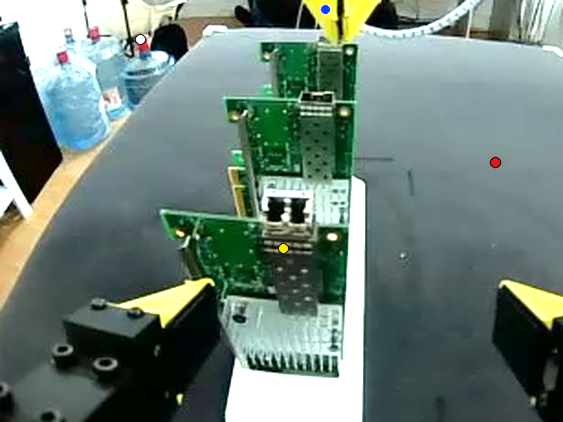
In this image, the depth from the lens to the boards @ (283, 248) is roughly 0.115 metres.
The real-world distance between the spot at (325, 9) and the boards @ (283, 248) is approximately 0.121 metres.
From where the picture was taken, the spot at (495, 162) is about 0.357 metres away.
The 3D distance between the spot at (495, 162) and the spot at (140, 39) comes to 1.552 metres.
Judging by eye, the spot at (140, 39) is 1.470 metres from the camera.
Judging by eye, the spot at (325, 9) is 0.167 metres from the camera.
